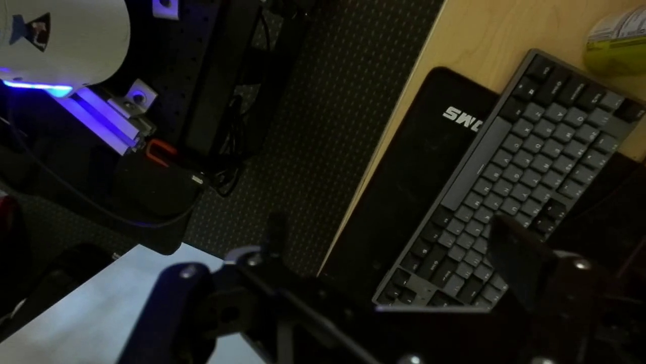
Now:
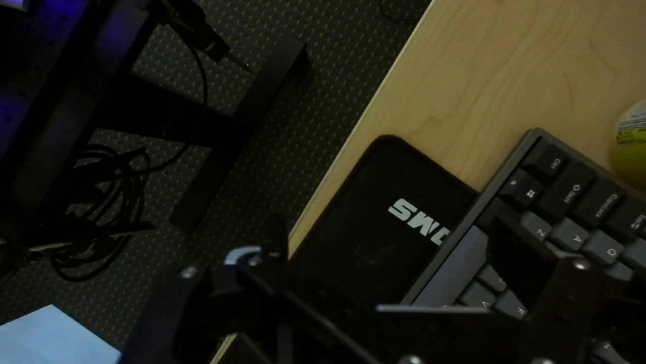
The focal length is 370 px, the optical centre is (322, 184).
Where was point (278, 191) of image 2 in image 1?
[322, 111]
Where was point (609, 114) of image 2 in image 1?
[583, 30]
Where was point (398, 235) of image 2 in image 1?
[450, 130]
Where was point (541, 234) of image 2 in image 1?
[538, 115]
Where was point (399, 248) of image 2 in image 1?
[451, 138]
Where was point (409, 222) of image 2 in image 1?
[456, 120]
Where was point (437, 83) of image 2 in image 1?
[467, 27]
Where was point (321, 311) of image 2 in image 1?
on the gripper
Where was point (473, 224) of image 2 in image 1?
[497, 116]
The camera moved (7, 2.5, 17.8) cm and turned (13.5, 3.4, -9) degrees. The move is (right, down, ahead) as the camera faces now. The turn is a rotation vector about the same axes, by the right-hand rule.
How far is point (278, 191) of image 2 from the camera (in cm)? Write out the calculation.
In image 1: (322, 111)
Lens distortion: small
Corrected for the turn = (322, 111) rotated by (-13.5, -3.4, 9) degrees = (305, 198)
Disparity in x = 305 − 278 = 27 px
Pixels from centre = 305 − 322 = -17 px
Depth = (focal length × move right − pixels from centre × move ahead) / disparity = (370 × 7 − (-17) × 17.8) / 27 = (2590 − (-302.6)) / 27 = 2892.6 / 27 = 107.1 cm
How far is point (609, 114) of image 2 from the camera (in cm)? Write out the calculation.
In image 1: (583, 30)
Lens distortion: small
Corrected for the turn = (583, 30) rotated by (-13.5, -3.4, 9) degrees = (551, 165)
Disparity in x = 551 − 609 = -58 px
Pixels from centre = 551 − 322 = 229 px
Depth = (focal length × move right − pixels from centre × move ahead) / disparity = (370 × 7 − 229 × 17.8) / (-58) = (2590 − 4076.2) / (-58) = -1486.2 / (-58) = 25.6 cm
